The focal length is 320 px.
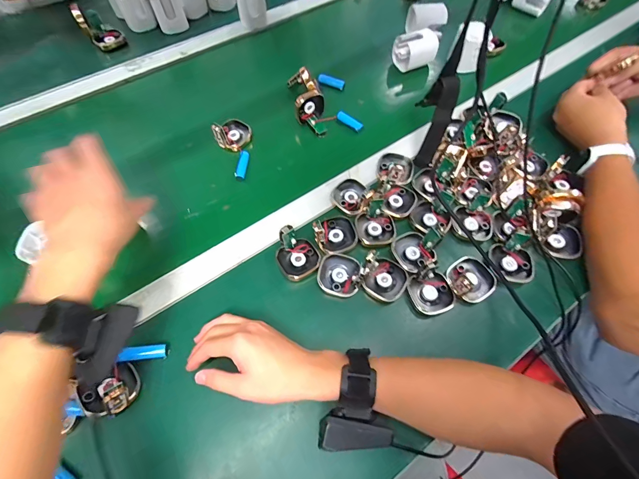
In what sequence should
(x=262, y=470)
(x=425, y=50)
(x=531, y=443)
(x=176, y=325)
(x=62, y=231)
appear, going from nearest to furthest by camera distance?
1. (x=62, y=231)
2. (x=531, y=443)
3. (x=262, y=470)
4. (x=176, y=325)
5. (x=425, y=50)

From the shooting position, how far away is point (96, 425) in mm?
325

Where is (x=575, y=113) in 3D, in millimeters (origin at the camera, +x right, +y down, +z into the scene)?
(411, -202, 511)

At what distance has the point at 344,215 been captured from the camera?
1.505ft

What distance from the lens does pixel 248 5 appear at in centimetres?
64.2

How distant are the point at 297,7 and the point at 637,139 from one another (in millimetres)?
729

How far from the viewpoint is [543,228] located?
0.426 m

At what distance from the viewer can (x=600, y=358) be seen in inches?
20.79

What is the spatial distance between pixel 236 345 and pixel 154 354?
11.4 centimetres

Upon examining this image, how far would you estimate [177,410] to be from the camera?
0.353 meters

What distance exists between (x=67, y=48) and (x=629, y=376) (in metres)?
1.250

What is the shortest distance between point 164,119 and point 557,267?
0.967 metres

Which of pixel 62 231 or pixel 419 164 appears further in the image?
pixel 419 164

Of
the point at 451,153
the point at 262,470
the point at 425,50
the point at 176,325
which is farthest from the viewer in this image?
the point at 425,50

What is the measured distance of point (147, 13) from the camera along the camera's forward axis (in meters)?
0.643

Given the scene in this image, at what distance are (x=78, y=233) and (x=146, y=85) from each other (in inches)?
29.09

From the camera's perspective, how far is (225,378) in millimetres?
313

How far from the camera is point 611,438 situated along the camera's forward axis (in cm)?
21.6

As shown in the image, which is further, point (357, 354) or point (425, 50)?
point (425, 50)

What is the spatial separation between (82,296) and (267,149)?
0.780 metres

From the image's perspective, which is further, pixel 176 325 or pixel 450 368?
pixel 176 325

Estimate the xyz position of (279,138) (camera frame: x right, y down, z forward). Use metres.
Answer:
(-0.117, -0.293, 0.929)

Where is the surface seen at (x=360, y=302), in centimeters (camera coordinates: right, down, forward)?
(5.4, 8.2, 41.8)
